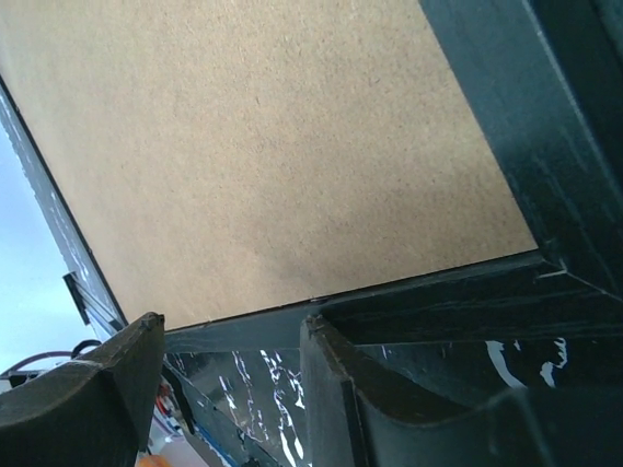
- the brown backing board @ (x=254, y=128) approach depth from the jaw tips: 0.040 m
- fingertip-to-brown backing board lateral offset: right by 0.009 m
